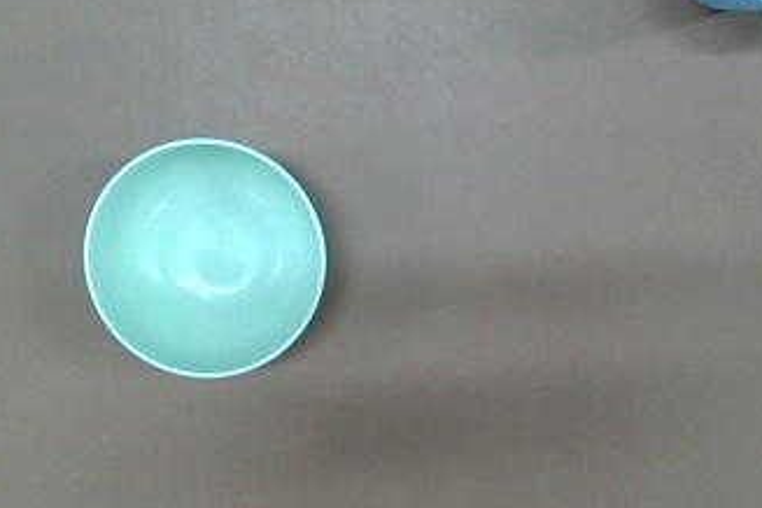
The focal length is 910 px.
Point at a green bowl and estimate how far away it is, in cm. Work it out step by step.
Pixel: (203, 250)
Opposite edges: (85, 257), (325, 257)
Apparent size = 325 - 85 = 240 px
Real size ≈ 13.8 cm
Depth = focal length × real size / apparent size = 910 × 13.8 / 240 = 52.3 cm
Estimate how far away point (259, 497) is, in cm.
57.5
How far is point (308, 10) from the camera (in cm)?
53.6
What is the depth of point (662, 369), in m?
0.559
